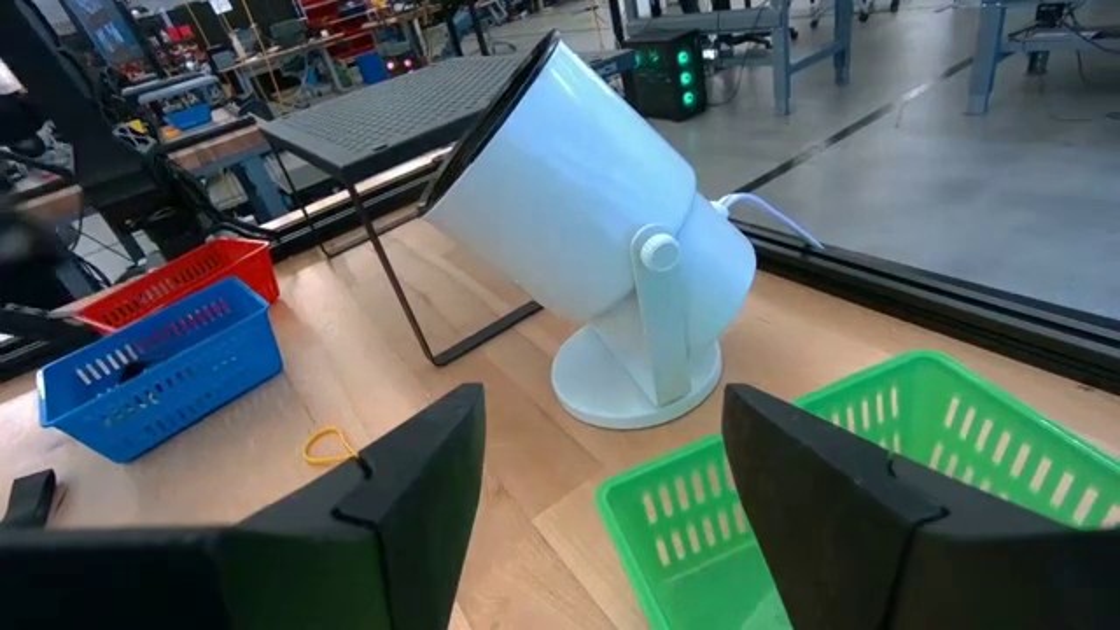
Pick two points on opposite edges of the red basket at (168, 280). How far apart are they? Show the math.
Actual span ≈ 16.1 cm
Edge pixels: (102, 297), (272, 265)
Apparent span = √((272 - 102)² + (297 - 265)²) = 173 px
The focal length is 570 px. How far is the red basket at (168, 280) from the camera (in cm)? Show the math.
Distance from the camera = focal length × actual span / apparent span = 570 × 16.1 / 173 = 53.0 cm
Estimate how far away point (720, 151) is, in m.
2.75
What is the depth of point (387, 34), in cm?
418.5
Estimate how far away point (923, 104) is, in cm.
264.3
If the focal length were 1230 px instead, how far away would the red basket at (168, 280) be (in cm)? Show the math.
Distance from the camera = focal length × actual span / apparent span = 1230 × 16.1 / 173 = 114.5 cm
